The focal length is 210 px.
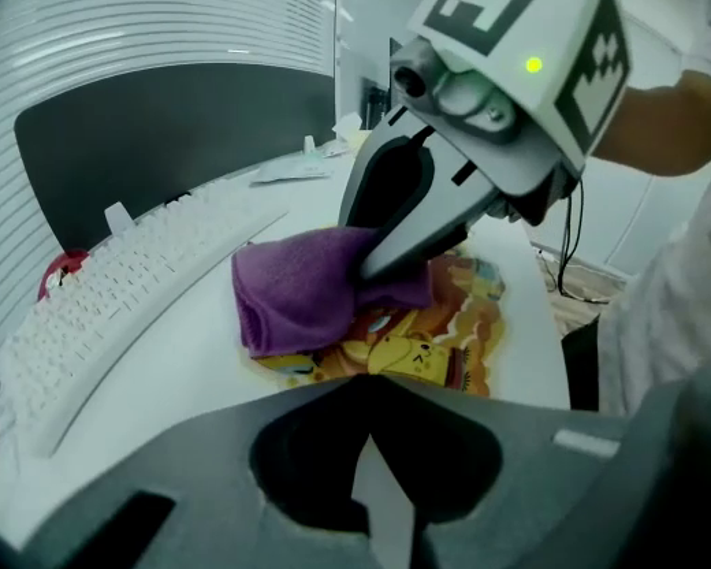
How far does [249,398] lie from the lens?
10.8cm

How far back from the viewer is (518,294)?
0.162 metres

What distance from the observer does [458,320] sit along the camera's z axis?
0.478ft

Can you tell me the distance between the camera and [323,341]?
12.6 cm

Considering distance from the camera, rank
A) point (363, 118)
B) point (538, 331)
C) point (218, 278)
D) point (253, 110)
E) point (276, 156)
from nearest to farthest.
point (538, 331)
point (218, 278)
point (253, 110)
point (276, 156)
point (363, 118)

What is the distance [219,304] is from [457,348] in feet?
0.614

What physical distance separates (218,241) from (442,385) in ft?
0.753

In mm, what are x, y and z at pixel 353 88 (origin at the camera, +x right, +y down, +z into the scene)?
(-20, -824, 665)

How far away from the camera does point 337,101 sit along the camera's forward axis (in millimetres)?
614

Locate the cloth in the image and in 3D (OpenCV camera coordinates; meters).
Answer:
[294,292], at (-0.038, 0.005, 0.126)

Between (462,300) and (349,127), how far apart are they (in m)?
0.675

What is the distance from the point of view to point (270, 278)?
128mm

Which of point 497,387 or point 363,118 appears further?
point 363,118

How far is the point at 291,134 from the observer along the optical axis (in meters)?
0.507

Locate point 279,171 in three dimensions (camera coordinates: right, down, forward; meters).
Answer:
(-0.164, -0.238, 0.393)

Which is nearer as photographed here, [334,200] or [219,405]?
[219,405]

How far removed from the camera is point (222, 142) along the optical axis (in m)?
0.349

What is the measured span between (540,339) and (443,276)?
10.0cm
